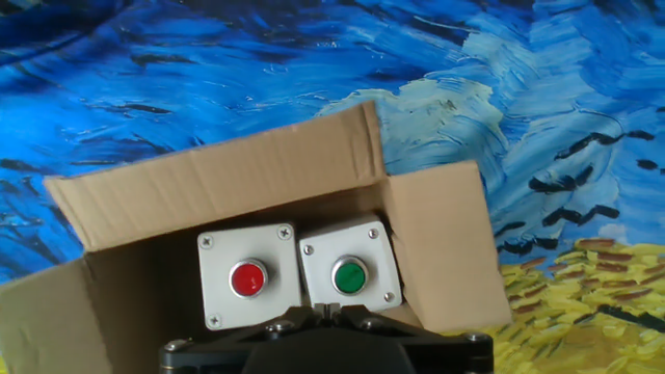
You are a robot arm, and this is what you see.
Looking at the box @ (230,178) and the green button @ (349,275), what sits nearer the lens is the box.
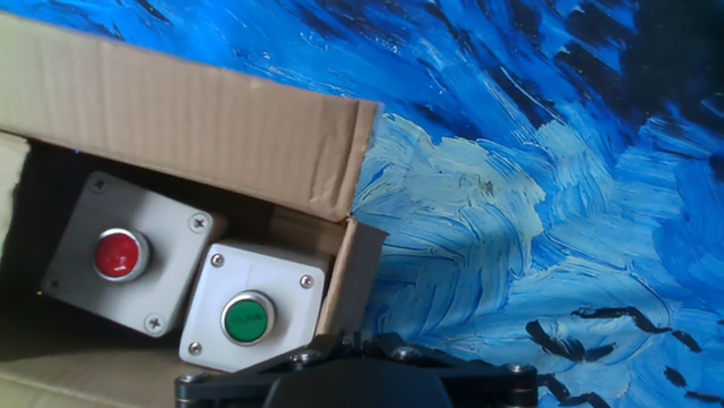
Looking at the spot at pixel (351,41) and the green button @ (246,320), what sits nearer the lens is the green button @ (246,320).
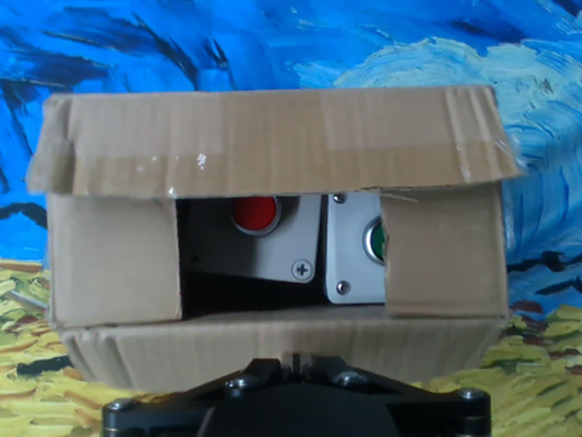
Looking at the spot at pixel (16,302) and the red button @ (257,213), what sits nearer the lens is the red button @ (257,213).
